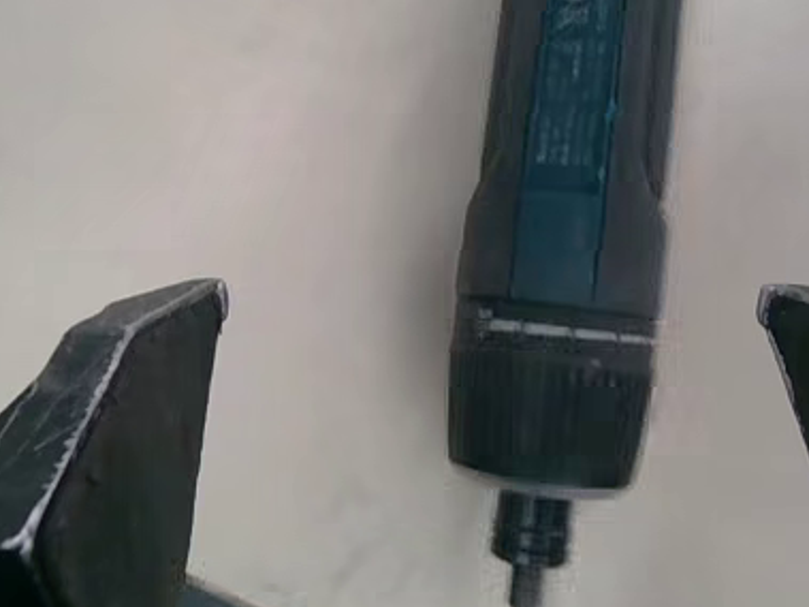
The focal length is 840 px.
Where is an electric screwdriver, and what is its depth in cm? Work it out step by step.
Pixel: (581, 110)
Edge pixels: (476, 186), (663, 205)
Size in pixels = sqrt((663 - 476)**2 + (205 - 186)**2) = 188 px
Actual size ~ 3.4 cm
Depth = focal length * actual size / size in pixels = 840 * 3.4 / 188 = 15.2 cm
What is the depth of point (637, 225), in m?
0.14
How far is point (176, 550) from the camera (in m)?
0.08
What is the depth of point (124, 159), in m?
0.18
